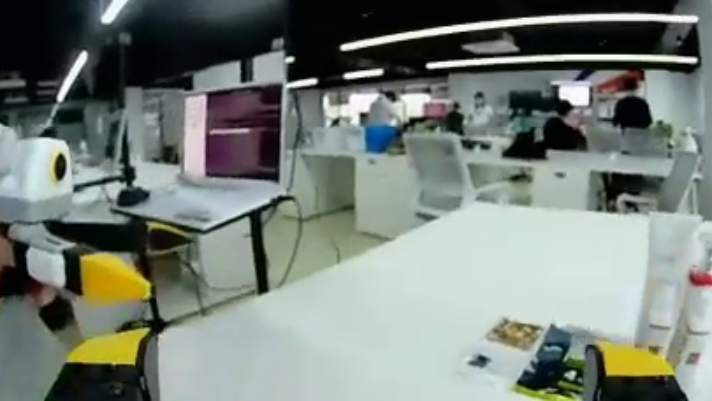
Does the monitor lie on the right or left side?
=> left
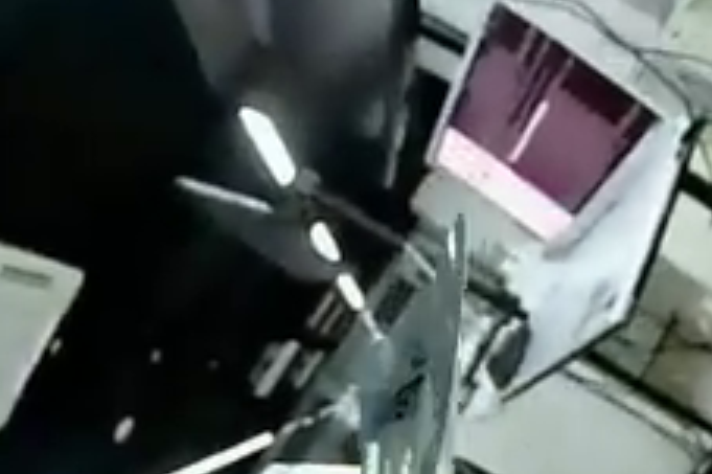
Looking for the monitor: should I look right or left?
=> right
